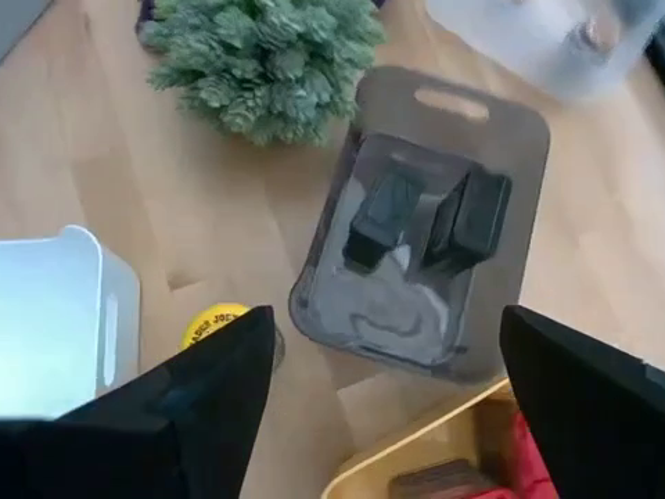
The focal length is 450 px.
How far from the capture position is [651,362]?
352 millimetres

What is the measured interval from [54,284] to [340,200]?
22.0 cm

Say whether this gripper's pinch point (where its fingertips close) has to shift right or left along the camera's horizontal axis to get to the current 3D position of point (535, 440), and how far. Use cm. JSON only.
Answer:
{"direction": "right", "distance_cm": 2.3}

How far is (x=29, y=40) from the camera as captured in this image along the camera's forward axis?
0.404m

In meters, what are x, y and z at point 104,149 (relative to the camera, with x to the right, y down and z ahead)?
(-0.190, -0.084, 0.381)

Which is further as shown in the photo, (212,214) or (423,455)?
(212,214)

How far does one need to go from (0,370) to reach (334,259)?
251 mm

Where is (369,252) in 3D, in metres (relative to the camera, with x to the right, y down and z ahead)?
(0.026, 0.002, 0.312)

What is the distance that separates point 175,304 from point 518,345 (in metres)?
0.311

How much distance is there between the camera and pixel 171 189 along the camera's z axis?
37.4 centimetres

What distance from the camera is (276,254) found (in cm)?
36.2

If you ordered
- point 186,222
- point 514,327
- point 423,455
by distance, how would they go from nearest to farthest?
point 514,327, point 423,455, point 186,222

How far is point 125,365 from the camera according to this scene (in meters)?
0.302

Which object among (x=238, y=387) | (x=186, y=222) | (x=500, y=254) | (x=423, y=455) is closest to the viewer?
(x=238, y=387)

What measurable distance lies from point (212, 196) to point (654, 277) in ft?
1.242

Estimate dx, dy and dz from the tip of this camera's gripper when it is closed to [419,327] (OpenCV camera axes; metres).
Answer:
(0.053, 0.043, 0.242)

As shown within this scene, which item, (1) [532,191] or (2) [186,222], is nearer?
(1) [532,191]

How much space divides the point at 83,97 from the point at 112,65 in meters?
0.038

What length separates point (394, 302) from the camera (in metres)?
0.355

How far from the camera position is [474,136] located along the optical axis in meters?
0.350

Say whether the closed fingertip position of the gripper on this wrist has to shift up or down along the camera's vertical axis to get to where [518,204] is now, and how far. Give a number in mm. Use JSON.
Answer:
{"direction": "up", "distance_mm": 49}

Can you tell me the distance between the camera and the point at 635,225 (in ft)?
1.239

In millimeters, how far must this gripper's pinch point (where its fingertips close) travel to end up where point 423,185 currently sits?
199

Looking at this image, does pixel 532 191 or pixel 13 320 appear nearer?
pixel 532 191

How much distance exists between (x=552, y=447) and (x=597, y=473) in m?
0.014

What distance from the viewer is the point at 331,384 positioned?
13.39 inches

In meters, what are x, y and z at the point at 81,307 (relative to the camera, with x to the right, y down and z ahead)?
(-0.181, 0.042, 0.331)
